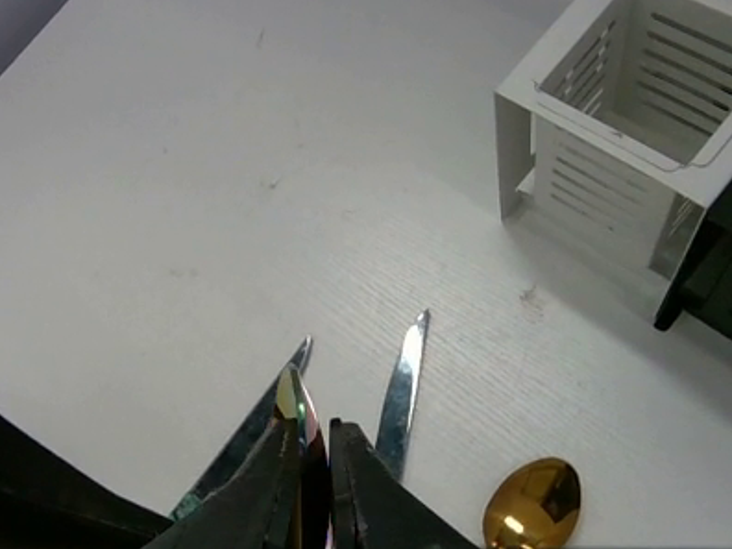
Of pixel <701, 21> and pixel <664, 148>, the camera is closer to pixel <701, 21>.
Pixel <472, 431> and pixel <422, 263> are 4 inches apart.
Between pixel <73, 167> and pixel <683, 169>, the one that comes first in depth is pixel <683, 169>.
